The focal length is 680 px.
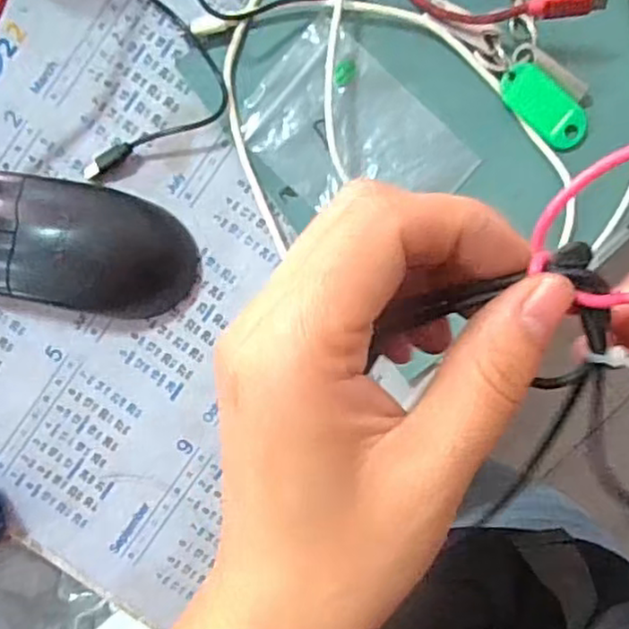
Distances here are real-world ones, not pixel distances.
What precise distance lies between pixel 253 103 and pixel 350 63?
0.050m

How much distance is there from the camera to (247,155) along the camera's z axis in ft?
1.094

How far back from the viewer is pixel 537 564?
0.324 metres

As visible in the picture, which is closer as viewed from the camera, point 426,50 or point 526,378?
point 526,378

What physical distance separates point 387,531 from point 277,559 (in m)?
0.025

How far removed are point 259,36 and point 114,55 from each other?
0.069 metres

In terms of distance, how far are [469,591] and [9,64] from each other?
33.6 cm

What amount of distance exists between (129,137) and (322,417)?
249 millimetres

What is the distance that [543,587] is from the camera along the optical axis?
1.025 ft

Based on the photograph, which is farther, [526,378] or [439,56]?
[439,56]

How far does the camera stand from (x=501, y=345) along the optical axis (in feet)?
0.464

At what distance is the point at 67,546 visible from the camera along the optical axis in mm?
332

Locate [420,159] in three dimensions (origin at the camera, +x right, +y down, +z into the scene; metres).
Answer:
(0.052, -0.071, 0.335)

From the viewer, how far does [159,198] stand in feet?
1.111

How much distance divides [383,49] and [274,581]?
0.881 feet

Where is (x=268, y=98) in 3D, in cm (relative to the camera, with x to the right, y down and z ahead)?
(-2.1, -9.8, 33.5)

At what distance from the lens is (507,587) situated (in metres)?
0.320

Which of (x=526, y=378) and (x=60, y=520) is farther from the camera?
(x=60, y=520)

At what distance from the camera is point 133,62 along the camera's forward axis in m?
0.342

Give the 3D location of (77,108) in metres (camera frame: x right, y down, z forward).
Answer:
(-0.111, -0.094, 0.341)

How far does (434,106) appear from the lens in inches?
13.27
